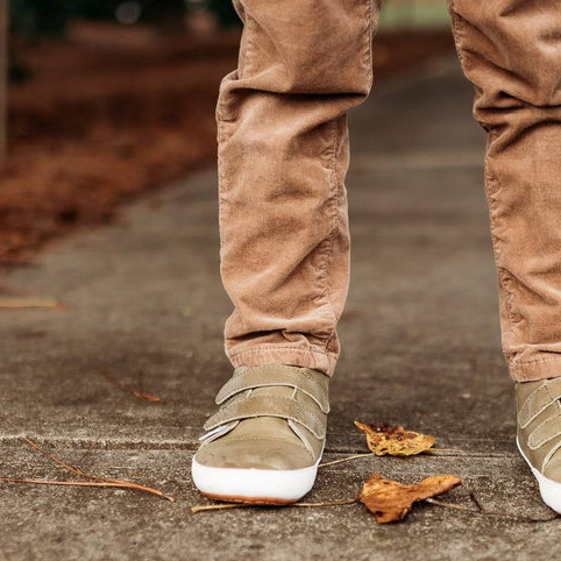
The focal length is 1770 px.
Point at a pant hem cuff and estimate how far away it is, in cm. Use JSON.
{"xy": [284, 357], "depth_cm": 110.0}
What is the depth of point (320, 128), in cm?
109.7
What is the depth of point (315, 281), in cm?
111.5
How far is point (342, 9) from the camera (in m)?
1.064
